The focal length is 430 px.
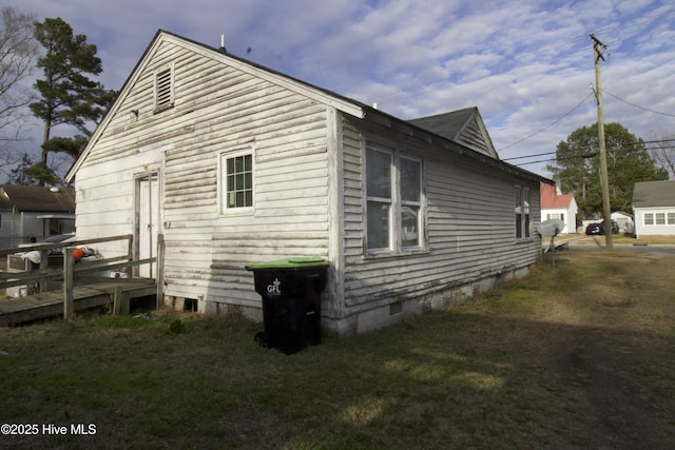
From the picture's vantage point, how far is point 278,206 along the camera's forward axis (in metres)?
6.77

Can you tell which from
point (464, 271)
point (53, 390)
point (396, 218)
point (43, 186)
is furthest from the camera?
point (43, 186)

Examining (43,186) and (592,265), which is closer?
(592,265)

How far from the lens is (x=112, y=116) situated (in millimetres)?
10461

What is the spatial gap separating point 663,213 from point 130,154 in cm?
4280

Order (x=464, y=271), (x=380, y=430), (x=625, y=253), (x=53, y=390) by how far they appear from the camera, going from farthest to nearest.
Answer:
(x=625, y=253), (x=464, y=271), (x=53, y=390), (x=380, y=430)

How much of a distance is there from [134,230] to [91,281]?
187 centimetres

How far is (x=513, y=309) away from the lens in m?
8.71

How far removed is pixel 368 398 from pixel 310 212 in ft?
9.87

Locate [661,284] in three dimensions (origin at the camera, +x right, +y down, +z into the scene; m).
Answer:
(8.68, 1.58, 11.54)

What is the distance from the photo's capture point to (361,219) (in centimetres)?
652

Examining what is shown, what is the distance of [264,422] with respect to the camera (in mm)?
3553

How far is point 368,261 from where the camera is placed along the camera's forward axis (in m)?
6.60

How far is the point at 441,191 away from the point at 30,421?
745cm

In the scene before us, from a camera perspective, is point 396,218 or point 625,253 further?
point 625,253

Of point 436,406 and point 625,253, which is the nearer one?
point 436,406

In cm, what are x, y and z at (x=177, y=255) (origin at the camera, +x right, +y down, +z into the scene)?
(-318, 61, 857)

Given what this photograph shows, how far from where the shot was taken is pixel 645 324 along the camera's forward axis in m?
7.19

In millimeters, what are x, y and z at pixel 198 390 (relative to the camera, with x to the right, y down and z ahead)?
(-1355, 1618, 4211)

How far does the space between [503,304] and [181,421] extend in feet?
24.7

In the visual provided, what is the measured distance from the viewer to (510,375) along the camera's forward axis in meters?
4.76

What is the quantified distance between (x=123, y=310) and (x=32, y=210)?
33.7m

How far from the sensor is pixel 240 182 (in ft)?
24.6
